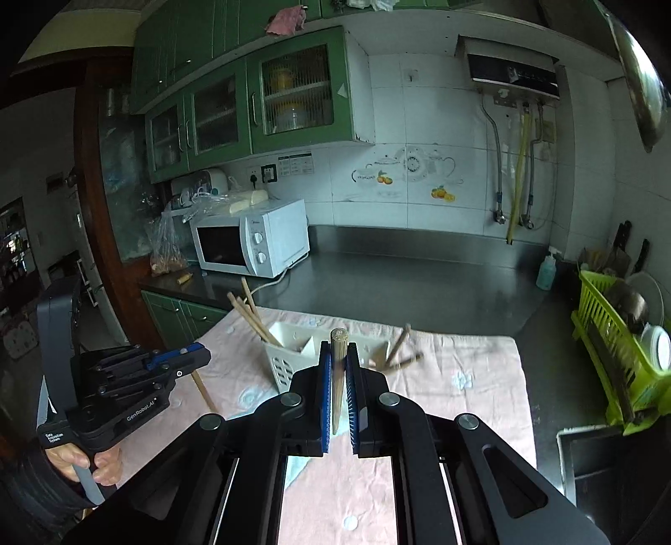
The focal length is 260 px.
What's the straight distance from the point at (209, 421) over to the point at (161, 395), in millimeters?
132 mm
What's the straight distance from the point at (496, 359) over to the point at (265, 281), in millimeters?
802 mm
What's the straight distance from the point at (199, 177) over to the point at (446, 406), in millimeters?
1358 mm
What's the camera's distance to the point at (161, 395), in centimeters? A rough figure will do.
15 cm
